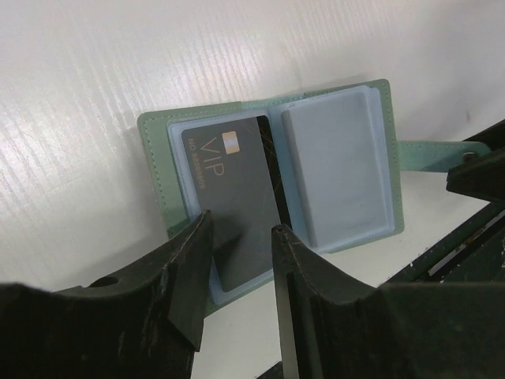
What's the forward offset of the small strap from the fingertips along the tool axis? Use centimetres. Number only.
6.7
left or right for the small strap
right
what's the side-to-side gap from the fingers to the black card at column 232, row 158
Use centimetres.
left: 0.5
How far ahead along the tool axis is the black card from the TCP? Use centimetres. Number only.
3.7
